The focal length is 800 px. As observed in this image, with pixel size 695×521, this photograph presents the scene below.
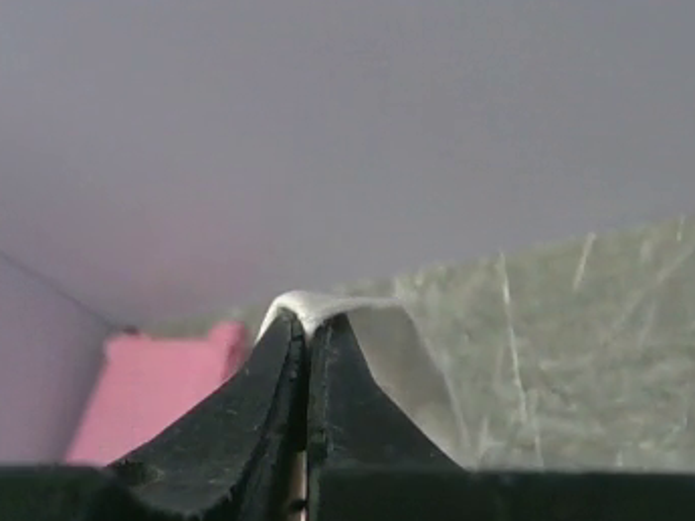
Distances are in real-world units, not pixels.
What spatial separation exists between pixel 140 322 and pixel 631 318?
66.4cm

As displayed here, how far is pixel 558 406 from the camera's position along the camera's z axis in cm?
67.6

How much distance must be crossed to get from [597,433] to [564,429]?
2.7 cm

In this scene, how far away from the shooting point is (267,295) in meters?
0.959

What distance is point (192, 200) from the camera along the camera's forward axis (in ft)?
2.649

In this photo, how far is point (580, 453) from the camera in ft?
2.115

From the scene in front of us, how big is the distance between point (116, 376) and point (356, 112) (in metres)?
0.528

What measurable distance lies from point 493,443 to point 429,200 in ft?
0.739

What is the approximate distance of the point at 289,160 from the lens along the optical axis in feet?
2.377

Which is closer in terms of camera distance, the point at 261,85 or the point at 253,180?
the point at 261,85

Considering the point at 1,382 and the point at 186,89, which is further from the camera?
the point at 1,382

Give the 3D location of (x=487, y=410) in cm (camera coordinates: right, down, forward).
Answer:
(12.5, 13.3, 71.3)

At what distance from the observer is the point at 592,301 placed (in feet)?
2.322

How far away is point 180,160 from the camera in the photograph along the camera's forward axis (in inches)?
29.55

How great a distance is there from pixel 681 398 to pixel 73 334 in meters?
0.766

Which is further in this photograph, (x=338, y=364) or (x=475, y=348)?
(x=475, y=348)

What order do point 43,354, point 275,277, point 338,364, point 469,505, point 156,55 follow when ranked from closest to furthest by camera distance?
point 469,505, point 338,364, point 156,55, point 275,277, point 43,354

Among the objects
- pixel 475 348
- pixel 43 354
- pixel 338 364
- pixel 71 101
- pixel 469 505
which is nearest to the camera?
pixel 469 505

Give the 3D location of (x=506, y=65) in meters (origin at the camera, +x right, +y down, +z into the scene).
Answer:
(0.118, -0.145, 0.588)

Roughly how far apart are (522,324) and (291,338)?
2.079 ft

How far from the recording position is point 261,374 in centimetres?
10.8

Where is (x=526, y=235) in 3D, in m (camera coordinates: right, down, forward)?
(0.173, -0.025, 0.770)

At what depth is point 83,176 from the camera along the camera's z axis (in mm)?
800
